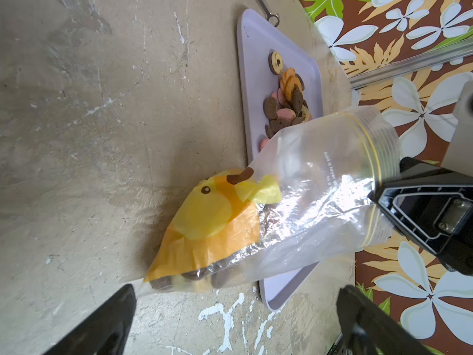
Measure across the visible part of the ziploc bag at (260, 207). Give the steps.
True size ≈ 19.3 cm
Edge pixels: (163, 237), (398, 165)
Apparent size = √((398 - 163)² + (237 - 165)²) = 246 px
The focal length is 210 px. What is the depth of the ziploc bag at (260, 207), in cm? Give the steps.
Depth = focal length × true size / apparent size = 210 × 19.3 / 246 = 16.5 cm
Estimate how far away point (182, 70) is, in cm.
19.9
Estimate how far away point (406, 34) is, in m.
0.55
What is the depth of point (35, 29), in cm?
12.4
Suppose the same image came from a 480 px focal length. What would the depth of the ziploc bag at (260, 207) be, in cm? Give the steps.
Depth = focal length × true size / apparent size = 480 × 19.3 / 246 = 37.7 cm
